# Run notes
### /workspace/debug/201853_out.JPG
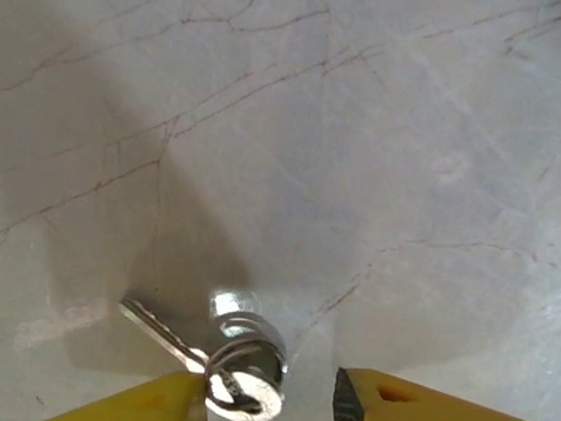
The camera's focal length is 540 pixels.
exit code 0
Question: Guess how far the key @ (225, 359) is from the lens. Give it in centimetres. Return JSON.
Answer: {"answer_cm": 9.3}

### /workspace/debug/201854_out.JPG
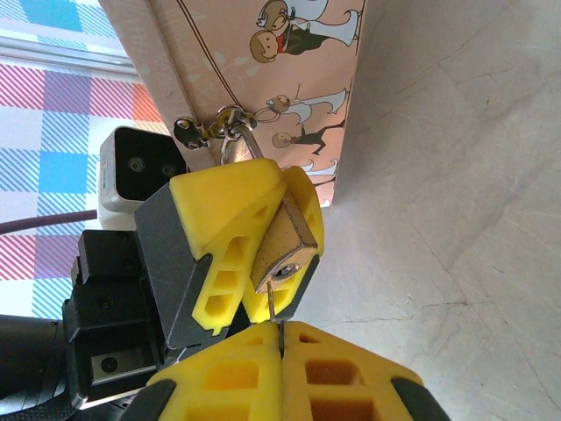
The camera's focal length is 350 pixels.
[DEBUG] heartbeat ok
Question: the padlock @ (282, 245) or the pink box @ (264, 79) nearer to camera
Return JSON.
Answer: {"answer": "padlock"}

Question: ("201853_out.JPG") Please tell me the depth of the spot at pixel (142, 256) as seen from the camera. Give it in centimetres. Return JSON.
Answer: {"answer_cm": 8.9}

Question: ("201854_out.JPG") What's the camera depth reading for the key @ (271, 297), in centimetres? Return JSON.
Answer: {"answer_cm": 13.0}

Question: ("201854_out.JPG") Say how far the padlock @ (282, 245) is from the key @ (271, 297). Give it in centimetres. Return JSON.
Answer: {"answer_cm": 2.7}

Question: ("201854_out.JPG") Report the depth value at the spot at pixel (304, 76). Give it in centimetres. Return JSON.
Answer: {"answer_cm": 13.8}

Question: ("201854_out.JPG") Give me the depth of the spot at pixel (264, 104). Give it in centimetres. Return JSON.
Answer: {"answer_cm": 14.8}

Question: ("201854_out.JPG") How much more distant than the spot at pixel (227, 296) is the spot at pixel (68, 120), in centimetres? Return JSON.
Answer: {"answer_cm": 60.6}

